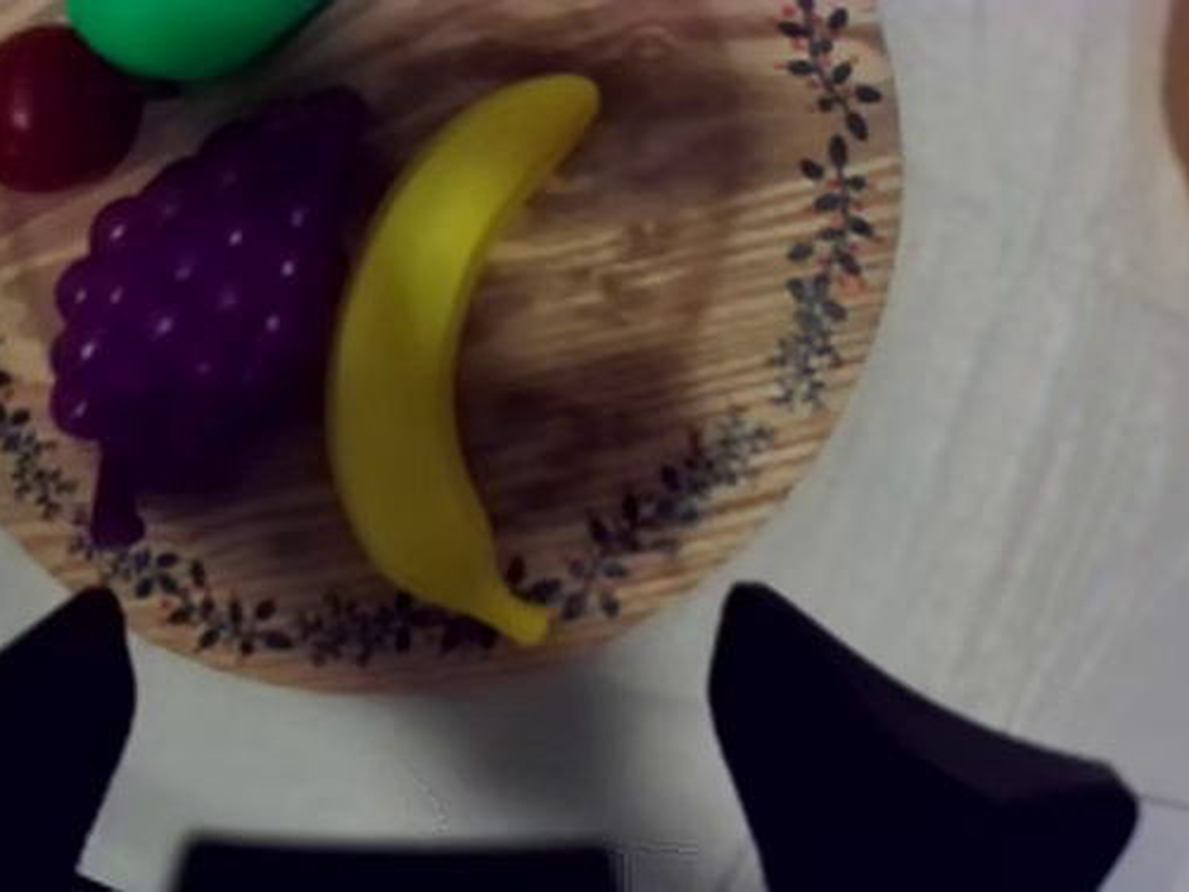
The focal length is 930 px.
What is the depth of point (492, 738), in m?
0.278
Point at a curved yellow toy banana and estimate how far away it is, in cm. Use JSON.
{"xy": [490, 160], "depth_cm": 21.5}
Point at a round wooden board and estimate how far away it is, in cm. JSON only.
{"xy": [677, 304], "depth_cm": 24.7}
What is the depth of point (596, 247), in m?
0.248
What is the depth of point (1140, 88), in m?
0.230
